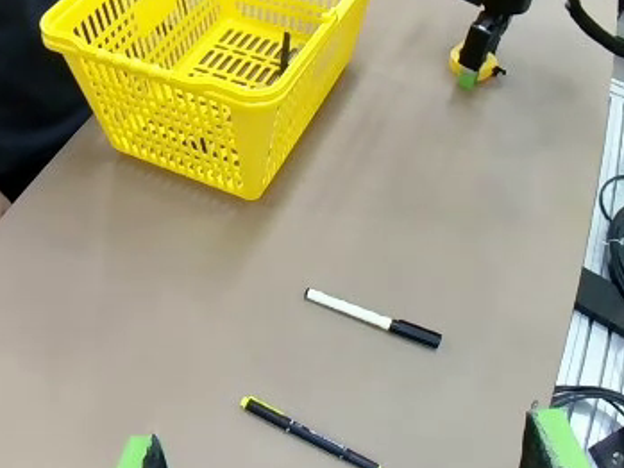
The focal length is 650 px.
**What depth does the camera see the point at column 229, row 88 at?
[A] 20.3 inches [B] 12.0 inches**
A

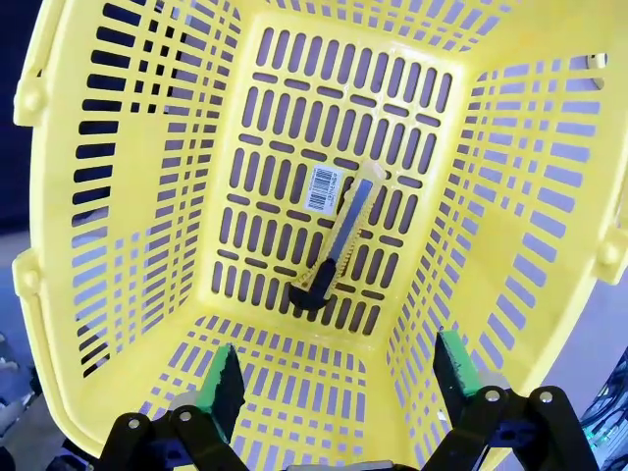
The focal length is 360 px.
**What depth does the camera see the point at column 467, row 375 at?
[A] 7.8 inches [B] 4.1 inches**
B

